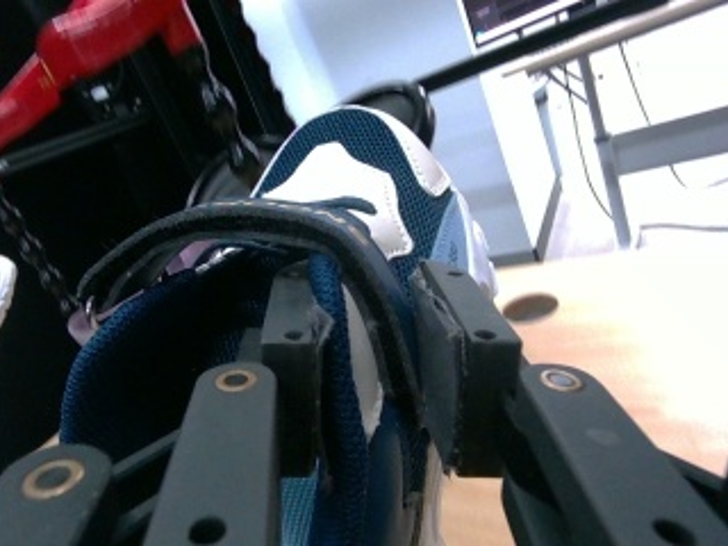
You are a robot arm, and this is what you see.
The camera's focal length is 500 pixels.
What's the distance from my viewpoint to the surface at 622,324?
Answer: Around 0.40 meters.
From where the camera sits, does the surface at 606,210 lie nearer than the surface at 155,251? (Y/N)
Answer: N.
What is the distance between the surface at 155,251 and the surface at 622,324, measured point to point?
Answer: Around 0.38 meters.
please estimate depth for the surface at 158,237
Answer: Around 0.11 meters.
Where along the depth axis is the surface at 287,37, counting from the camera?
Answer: Around 1.70 meters.
